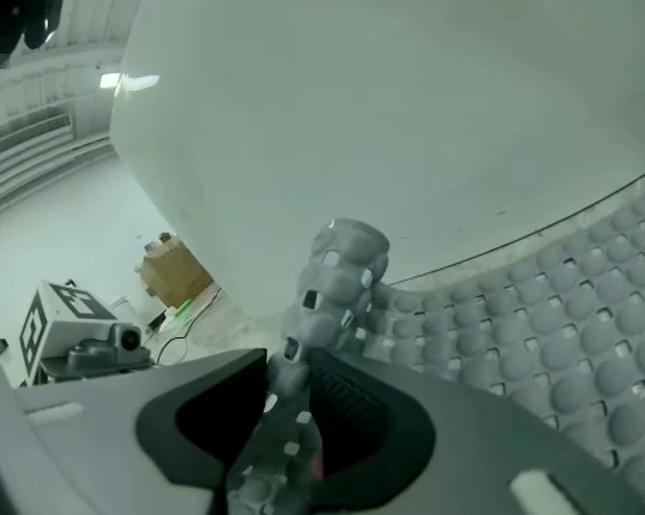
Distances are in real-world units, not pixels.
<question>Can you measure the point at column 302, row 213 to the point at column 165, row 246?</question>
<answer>214.4cm</answer>
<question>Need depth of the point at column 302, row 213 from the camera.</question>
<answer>26.6cm</answer>
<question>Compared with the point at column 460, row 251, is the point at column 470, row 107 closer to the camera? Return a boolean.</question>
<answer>true</answer>
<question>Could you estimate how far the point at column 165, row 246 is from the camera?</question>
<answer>177.5cm</answer>
